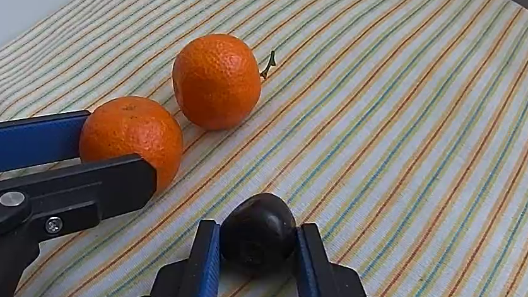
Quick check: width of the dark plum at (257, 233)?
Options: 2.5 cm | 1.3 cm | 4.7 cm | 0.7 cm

2.5 cm

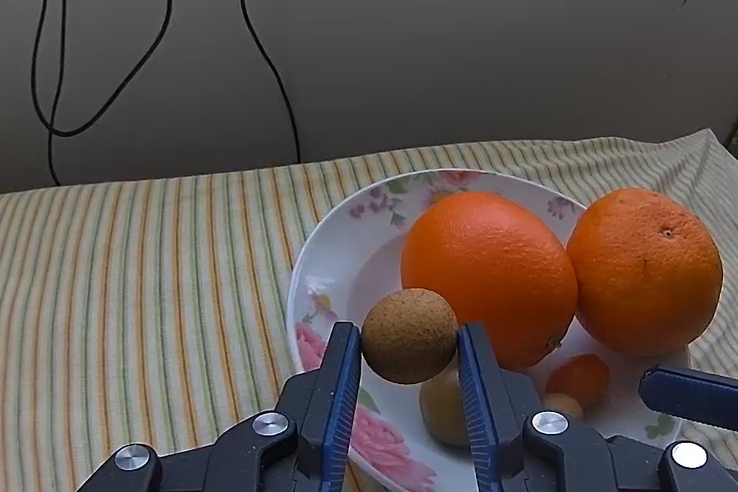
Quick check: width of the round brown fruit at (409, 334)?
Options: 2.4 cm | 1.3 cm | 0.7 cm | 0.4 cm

2.4 cm

